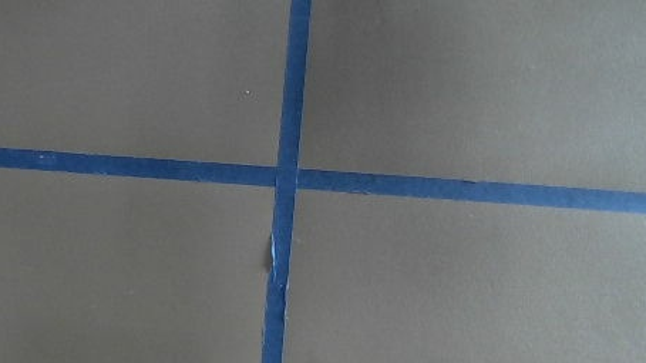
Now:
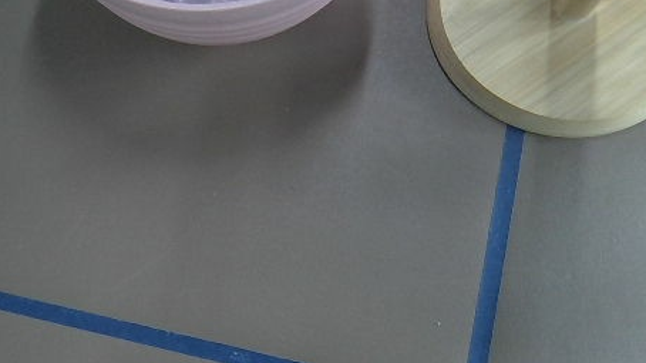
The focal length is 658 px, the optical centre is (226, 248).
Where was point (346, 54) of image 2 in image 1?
out of view
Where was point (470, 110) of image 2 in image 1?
out of view
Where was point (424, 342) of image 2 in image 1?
[235, 114]
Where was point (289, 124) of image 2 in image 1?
out of view
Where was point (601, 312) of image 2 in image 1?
[412, 54]
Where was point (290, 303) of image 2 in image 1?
[92, 96]
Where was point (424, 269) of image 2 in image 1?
[228, 37]
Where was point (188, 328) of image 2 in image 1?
out of view
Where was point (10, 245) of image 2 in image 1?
out of view
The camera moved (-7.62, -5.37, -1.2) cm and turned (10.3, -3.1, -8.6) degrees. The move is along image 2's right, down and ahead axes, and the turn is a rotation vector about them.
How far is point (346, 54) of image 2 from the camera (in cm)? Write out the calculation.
Match in image 1: out of view, so can't triangulate
Depth ~ 38.4 cm
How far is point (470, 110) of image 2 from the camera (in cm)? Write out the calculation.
Match in image 1: out of view, so can't triangulate
Depth ~ 37.0 cm
